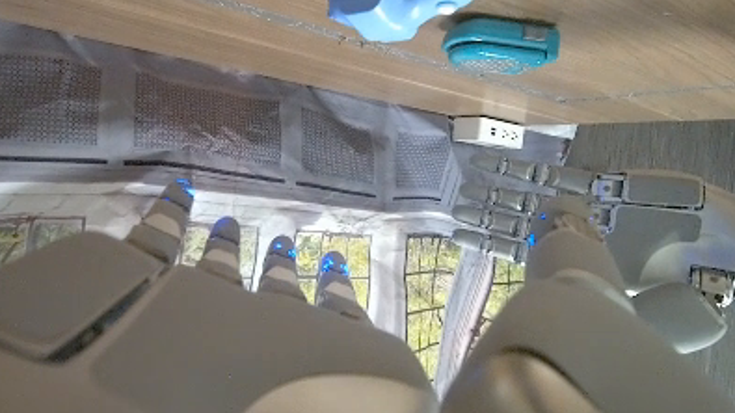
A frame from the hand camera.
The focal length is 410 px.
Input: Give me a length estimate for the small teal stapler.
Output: I make the small teal stapler about 9.0 centimeters.
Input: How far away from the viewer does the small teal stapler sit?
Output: Somewhere near 32.4 centimeters.
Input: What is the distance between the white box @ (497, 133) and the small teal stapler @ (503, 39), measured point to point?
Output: I'd say 56.6 centimeters.
